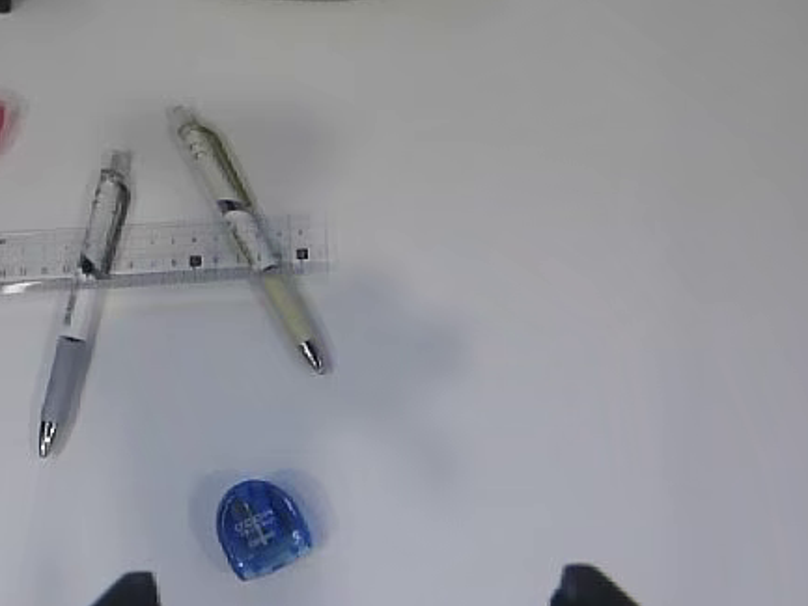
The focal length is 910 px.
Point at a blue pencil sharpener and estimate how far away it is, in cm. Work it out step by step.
Location: (262, 523)
Opposite edges: (240, 483), (279, 568)
Span in pixels = √((279 - 240)² + (568 - 483)²) = 94 px
Physical span ≈ 4.0 cm
Distance = focal length · physical span / span in pixels = 910 · 4.0 / 94 = 38.7 cm
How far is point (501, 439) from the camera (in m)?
0.41
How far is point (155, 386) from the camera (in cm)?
42.4
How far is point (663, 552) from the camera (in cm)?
40.0
